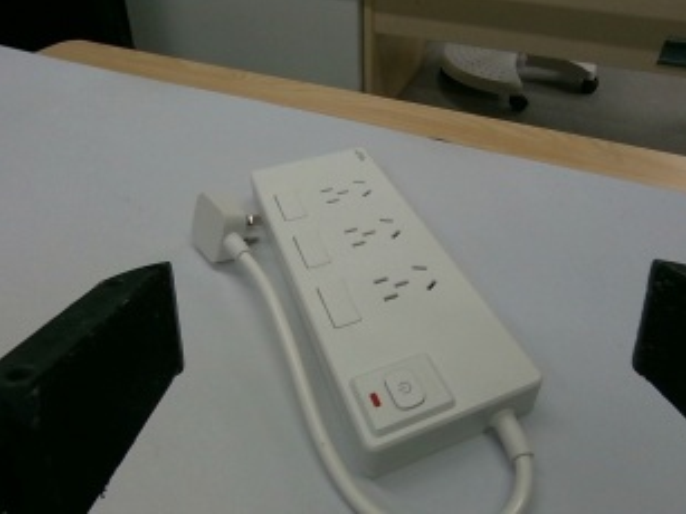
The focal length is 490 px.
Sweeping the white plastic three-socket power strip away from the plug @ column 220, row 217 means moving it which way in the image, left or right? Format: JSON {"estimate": "right"}
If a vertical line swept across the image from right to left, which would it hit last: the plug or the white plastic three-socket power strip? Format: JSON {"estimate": "the plug"}
